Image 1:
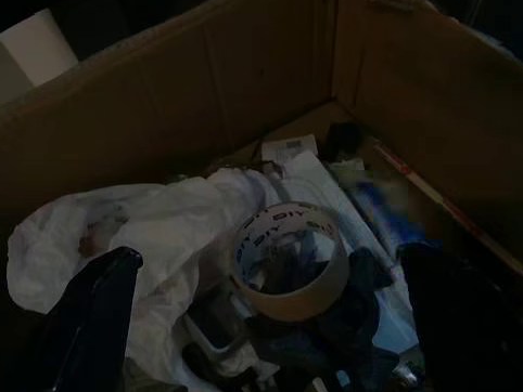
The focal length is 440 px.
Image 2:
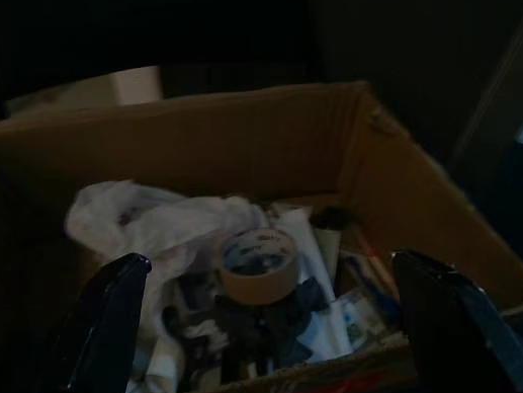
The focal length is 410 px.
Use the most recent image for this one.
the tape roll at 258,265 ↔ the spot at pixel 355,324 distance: 11.5 cm
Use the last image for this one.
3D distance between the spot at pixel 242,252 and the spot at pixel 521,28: 38.0 cm
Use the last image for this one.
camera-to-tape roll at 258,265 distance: 40.8 cm
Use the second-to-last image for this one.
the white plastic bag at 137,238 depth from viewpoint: 28.7 cm
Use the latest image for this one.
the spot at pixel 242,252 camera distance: 41.0 cm
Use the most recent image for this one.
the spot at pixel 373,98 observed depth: 46.4 cm
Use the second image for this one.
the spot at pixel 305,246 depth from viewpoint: 44.5 cm
